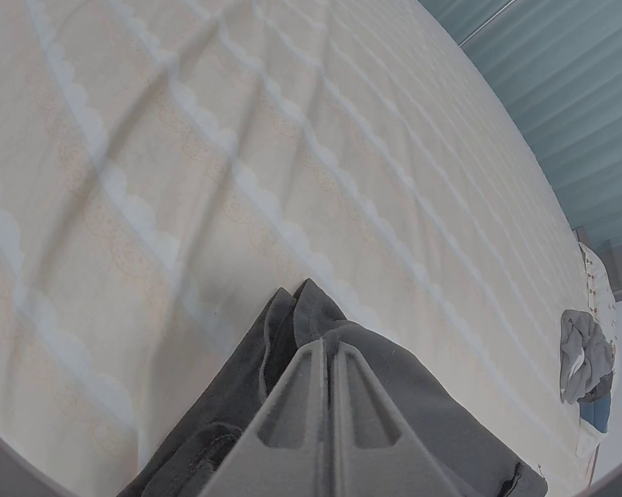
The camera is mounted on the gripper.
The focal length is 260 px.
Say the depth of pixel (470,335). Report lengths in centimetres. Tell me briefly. Seen from the camera, pixel (470,335) lies at a depth of 25.6 cm.
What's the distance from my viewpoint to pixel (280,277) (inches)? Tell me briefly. The camera is separated from pixel (280,277) by 6.7 in.
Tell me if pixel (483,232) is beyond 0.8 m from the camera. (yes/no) No.
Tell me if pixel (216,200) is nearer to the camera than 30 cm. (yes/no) Yes.
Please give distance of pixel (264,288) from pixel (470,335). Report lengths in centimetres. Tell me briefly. Measured in 3D, the distance from pixel (264,288) to pixel (470,335) is 24.0 cm.
